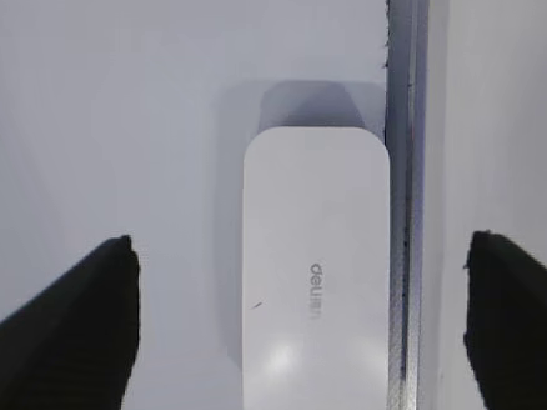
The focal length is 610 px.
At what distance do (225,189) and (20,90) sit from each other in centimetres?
10.3

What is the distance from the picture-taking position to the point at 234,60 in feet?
0.90

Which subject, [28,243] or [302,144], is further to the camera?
[28,243]

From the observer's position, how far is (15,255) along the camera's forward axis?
295mm

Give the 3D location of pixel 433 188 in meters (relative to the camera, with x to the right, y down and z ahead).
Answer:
(0.075, -0.008, 0.283)

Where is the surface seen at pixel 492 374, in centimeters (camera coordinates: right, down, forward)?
(3.8, 2.9, 10.9)

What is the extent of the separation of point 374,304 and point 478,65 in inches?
4.64

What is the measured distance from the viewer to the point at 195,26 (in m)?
0.27

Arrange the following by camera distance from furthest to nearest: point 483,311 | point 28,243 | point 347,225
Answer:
point 28,243
point 347,225
point 483,311

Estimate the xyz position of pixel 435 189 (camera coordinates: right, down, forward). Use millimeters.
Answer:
(75, -7, 283)

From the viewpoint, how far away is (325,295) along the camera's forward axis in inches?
9.98

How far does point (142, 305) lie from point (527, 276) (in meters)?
0.22

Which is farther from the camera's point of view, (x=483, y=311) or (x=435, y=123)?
(x=435, y=123)

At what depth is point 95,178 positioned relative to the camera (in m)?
0.29

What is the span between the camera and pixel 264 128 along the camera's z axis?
0.28 meters

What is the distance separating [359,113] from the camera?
27.3 centimetres

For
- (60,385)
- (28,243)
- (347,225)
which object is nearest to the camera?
(60,385)

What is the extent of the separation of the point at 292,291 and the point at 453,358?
0.10 m

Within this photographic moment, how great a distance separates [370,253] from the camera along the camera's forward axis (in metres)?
0.25

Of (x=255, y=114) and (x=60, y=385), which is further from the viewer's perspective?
(x=255, y=114)

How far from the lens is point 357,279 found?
0.25 metres

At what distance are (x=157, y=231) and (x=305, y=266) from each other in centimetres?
7.7

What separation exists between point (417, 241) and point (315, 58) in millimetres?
98
